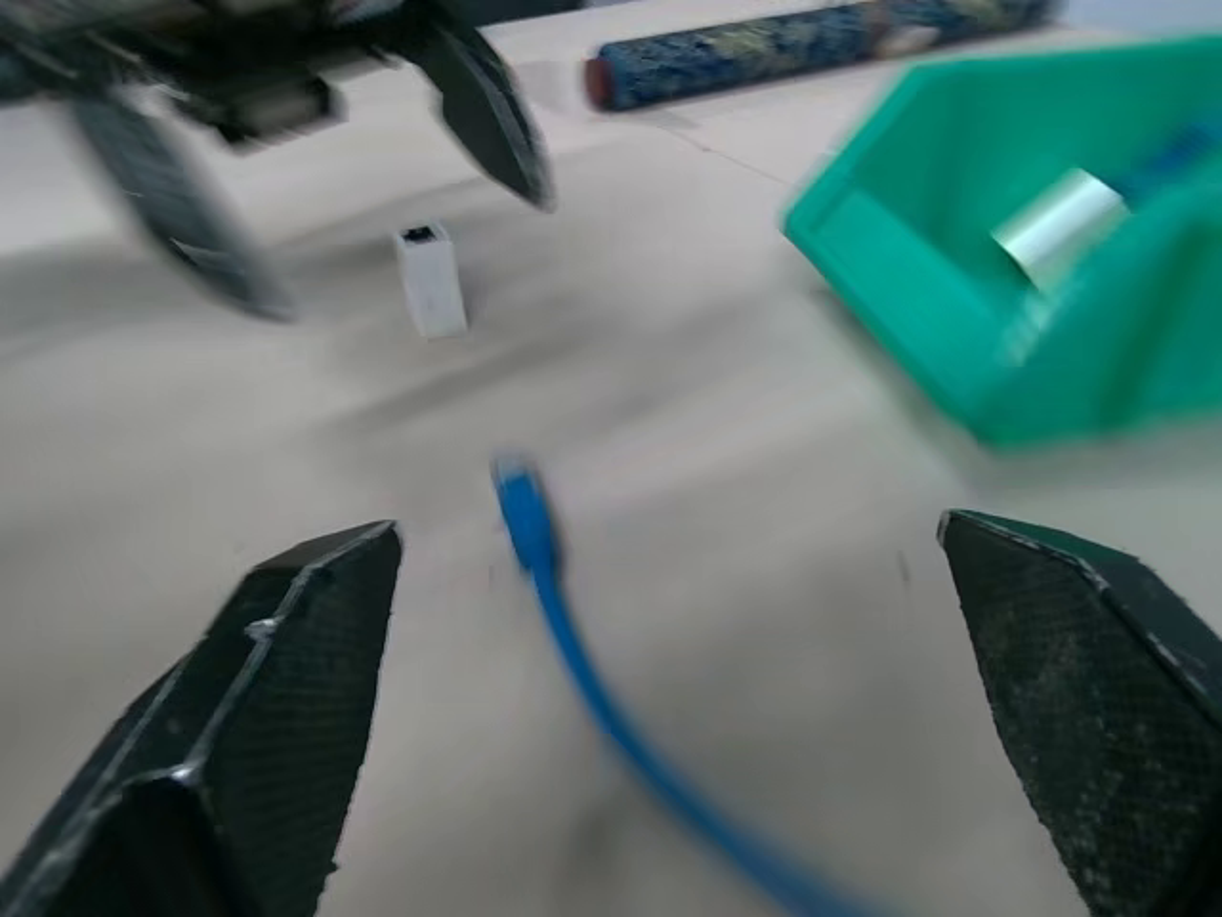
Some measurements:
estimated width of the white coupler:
19mm
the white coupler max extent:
38mm
